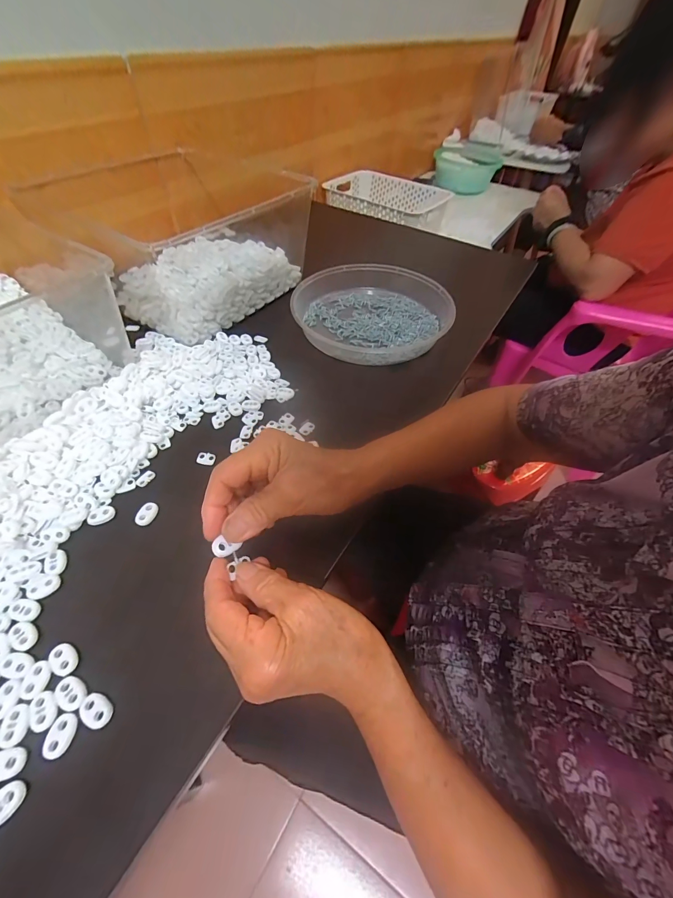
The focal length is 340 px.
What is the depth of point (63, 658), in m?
0.244
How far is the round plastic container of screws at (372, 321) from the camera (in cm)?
52.2
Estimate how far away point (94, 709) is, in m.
0.227
